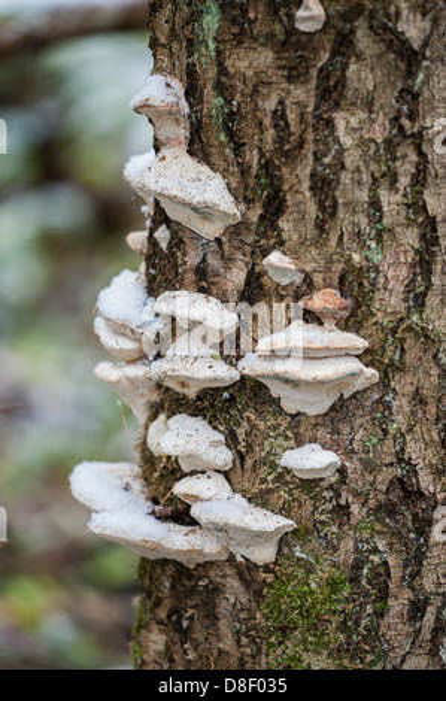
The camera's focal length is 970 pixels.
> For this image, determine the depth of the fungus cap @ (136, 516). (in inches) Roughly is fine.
20 in
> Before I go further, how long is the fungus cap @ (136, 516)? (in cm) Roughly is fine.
9 cm
